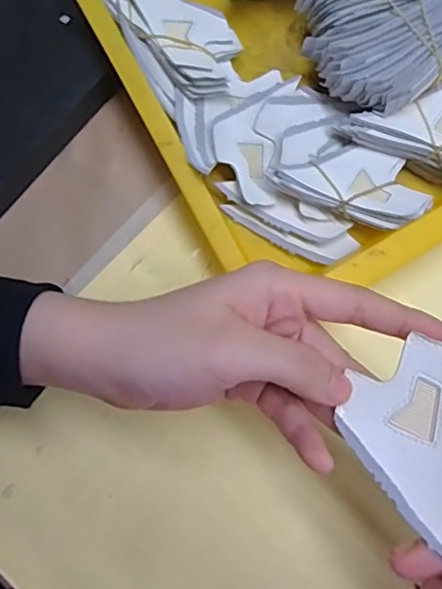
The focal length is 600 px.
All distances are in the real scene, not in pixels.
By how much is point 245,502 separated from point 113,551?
7.2 centimetres

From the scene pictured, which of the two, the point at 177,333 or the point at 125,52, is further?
the point at 125,52

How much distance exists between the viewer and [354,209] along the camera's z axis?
328mm

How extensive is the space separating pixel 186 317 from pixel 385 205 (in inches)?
5.64

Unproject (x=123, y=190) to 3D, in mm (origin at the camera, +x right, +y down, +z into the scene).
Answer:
(-60, -67, 369)

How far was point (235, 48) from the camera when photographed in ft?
1.126

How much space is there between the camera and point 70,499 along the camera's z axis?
1.150 ft

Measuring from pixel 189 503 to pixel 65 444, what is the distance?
0.075 meters

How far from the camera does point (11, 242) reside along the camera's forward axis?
1.206 feet

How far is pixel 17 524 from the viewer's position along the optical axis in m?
0.350

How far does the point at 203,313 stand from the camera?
9.76 inches

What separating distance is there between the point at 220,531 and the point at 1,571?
0.374ft

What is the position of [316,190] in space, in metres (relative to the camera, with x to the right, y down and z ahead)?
(0.054, -0.060, 0.325)

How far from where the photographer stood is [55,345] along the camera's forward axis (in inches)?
10.35

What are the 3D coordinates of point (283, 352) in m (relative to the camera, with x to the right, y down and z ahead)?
(0.025, 0.021, 0.241)

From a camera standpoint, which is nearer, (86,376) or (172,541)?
(86,376)

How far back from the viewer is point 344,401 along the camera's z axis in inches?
10.07

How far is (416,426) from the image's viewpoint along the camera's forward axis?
0.249 m

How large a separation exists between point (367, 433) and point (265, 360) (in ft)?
0.177

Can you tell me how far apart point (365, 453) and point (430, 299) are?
0.435ft
